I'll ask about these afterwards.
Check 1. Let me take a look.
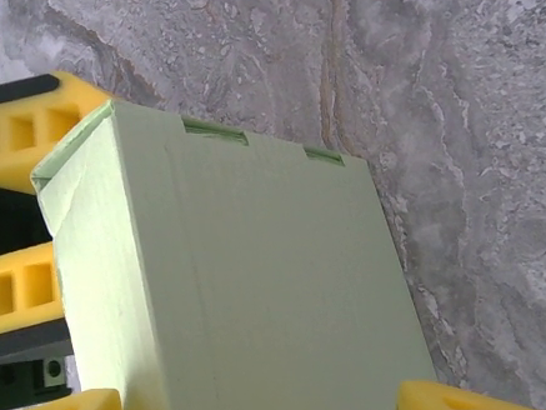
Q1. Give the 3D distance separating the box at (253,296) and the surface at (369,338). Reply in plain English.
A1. Measured point to point, the box at (253,296) and the surface at (369,338) are 42 millimeters apart.

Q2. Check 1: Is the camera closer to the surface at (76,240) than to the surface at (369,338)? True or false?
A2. true

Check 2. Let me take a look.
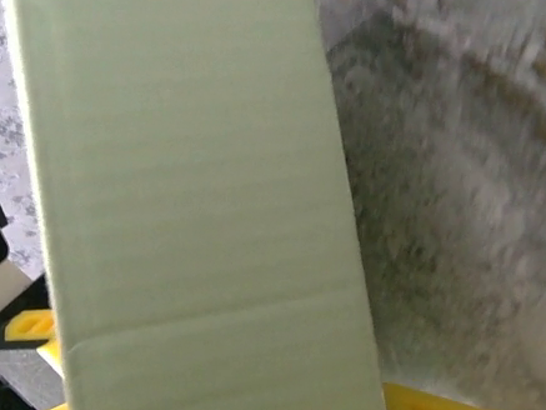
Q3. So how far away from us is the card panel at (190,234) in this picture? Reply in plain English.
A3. The card panel at (190,234) lies at roughly 59 millimeters from the camera.

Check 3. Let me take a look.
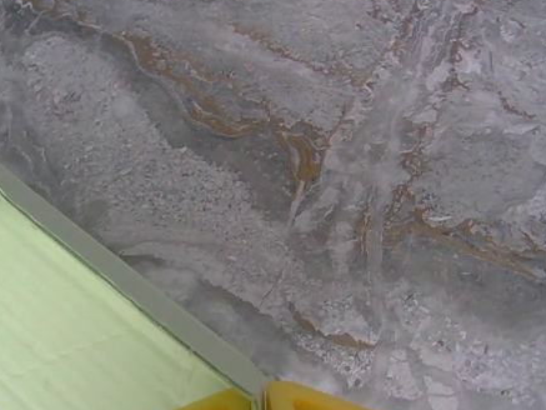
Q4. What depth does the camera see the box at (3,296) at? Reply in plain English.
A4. The z-distance from the camera to the box at (3,296) is 113 millimeters.

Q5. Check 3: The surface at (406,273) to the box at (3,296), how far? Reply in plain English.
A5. Taking depth into account, the surface at (406,273) and the box at (3,296) are 160 millimeters apart.

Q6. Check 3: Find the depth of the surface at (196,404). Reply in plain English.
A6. The surface at (196,404) sits 80 millimeters from the camera.

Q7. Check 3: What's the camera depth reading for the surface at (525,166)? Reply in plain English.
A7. The picture puts the surface at (525,166) at a depth of 227 millimeters.

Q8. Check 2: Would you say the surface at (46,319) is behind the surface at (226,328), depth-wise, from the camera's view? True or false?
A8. true

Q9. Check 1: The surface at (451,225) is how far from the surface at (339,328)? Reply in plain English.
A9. Straight-line distance, the surface at (339,328) to the surface at (451,225): 54 millimeters.

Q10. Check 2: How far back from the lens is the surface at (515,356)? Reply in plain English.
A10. The camera is separated from the surface at (515,356) by 80 millimeters.

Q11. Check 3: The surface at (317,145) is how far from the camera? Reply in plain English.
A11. Measured from the camera, the surface at (317,145) is 233 millimeters away.

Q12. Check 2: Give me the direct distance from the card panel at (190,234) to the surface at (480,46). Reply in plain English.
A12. Straight-line distance, the card panel at (190,234) to the surface at (480,46): 47 millimeters.

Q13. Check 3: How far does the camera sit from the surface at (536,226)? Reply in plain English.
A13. The surface at (536,226) is at a depth of 218 millimeters.

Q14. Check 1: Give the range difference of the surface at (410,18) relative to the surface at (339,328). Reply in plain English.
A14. The camera's distance to the surface at (410,18) is greater than its distance to the surface at (339,328) by 43 millimeters.

